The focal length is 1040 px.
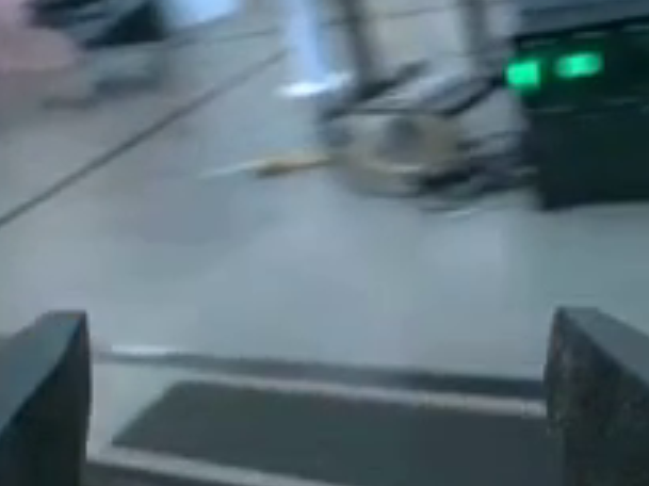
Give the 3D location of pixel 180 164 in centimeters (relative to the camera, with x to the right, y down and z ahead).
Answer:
(-56.0, -30.3, 395.1)

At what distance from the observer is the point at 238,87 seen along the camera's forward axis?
4.707m

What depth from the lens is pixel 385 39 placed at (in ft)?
12.976

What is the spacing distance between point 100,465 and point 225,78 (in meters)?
4.526

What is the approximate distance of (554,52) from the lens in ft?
8.687

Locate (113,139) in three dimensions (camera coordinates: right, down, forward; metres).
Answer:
(-0.896, -0.439, 4.305)

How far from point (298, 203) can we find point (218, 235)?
282 mm

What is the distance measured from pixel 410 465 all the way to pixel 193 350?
0.767m

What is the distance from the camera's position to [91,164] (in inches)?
161.66

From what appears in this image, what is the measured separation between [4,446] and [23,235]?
11.972ft

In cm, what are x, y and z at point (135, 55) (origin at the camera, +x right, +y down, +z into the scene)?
(-98.0, -96.5, 524.7)

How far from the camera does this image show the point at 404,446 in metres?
1.933

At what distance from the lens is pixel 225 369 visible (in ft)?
7.761

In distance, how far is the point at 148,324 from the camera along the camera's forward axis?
2662 millimetres

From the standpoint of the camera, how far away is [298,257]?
114.14 inches

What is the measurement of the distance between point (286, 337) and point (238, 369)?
15.9cm

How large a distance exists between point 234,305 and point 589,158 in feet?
3.236

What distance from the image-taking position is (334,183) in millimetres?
3389
